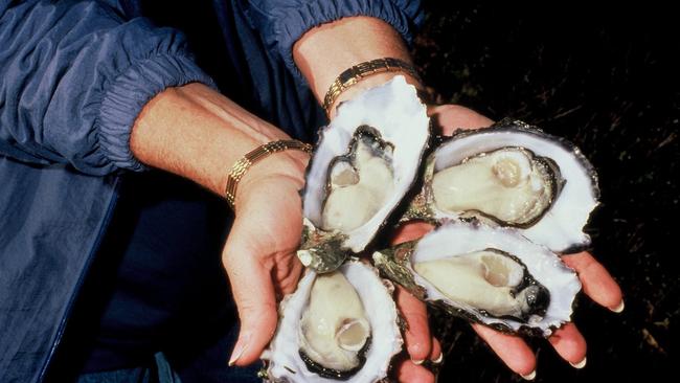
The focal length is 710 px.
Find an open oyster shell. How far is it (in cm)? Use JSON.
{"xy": [484, 277], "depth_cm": 48.0}
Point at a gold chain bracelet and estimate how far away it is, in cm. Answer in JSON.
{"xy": [363, 73], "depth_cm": 48.3}
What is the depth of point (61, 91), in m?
0.38
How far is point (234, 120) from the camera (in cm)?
42.2
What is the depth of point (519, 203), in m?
0.47
